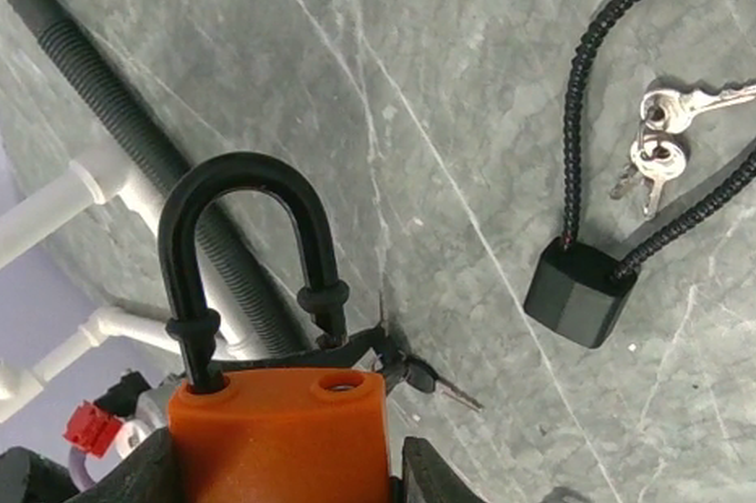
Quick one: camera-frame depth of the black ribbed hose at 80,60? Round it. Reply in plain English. The camera sees the black ribbed hose at 80,60 at a depth of 42cm.
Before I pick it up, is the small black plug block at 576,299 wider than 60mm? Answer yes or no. no
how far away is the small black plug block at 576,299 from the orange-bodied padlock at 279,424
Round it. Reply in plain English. The Euclidean distance from the orange-bodied padlock at 279,424 to the small black plug block at 576,299 measures 17cm.
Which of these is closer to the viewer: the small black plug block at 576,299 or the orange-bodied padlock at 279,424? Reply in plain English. Of the small black plug block at 576,299 and the orange-bodied padlock at 279,424, the one in front from the camera's view is the orange-bodied padlock.
